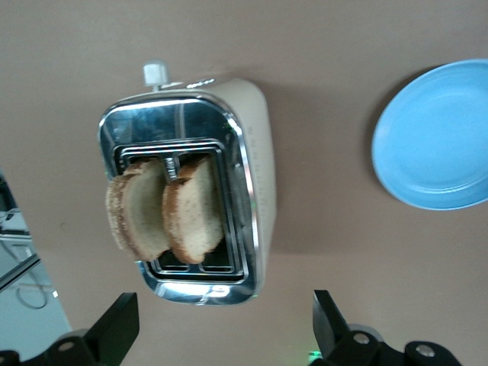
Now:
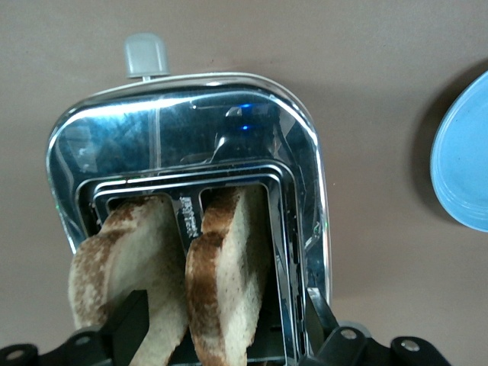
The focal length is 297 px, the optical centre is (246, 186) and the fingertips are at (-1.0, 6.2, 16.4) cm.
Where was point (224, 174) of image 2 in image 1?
[189, 146]
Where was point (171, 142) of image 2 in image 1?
[160, 127]
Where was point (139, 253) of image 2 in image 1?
[144, 188]
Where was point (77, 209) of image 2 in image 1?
[113, 161]
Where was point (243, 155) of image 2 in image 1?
[199, 136]
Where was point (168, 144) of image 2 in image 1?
[159, 128]
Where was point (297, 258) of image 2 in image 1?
[231, 199]
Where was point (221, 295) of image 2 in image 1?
[182, 211]
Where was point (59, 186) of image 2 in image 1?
[103, 148]
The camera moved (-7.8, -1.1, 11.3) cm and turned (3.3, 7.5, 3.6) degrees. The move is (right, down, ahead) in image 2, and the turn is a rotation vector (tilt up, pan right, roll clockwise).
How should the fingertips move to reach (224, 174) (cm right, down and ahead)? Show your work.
Same point in image 1: (189, 146)
Lens distortion: small
With the camera's turn undone = (189, 146) rotated by (-3.3, -7.5, -3.6) degrees = (146, 167)
Parallax in x = 146 - 224 = -78 px
Pixels from centre = 146 - 246 = -100 px
Depth = (focal length * move right - pixels from centre * move ahead) / parallax = (297 * (-7.8) - (-100) * 11.3) / (-78) = (-2316.6 - (-1130)) / (-78) = -1186.6 / (-78) = 15.2 cm
Right of the camera = (x - centre x) * depth / focal length = (224 - 246) * 15.2 / 297 = -1.1 cm
Down from the camera = (y - centre y) * depth / focal length = (174 - 186) * 15.2 / 297 = -0.6 cm
Offset = (right, down, depth) - fingertips = (-1.1, -0.6, 15.2) - (-1.0, 6.2, 16.4) = (-0.1, -6.8, -1.2) cm
Is that point where the fingertips would close? no
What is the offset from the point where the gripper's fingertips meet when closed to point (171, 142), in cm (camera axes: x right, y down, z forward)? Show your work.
Same point in image 1: (160, 127)
Lens distortion: small
With the camera's turn undone = (160, 127) rotated by (-3.3, -7.5, -3.6) degrees = (114, 149)
Parallax in x = 114 - 171 = -57 px
Pixels from centre = 114 - 246 = -132 px
Depth = (focal length * move right - pixels from centre * move ahead) / parallax = (297 * (-7.8) - (-132) * 11.3) / (-57) = (-2316.6 - (-1491.6)) / (-57) = -825 / (-57) = 14.5 cm
Right of the camera = (x - centre x) * depth / focal length = (171 - 246) * 14.5 / 297 = -3.7 cm
Down from the camera = (y - centre y) * depth / focal length = (142 - 186) * 14.5 / 297 = -2.1 cm
Offset = (right, down, depth) - fingertips = (-3.7, -2.1, 14.5) - (-1.0, 6.2, 16.4) = (-2.7, -8.3, -1.9) cm
Is that point where the fingertips would close? no
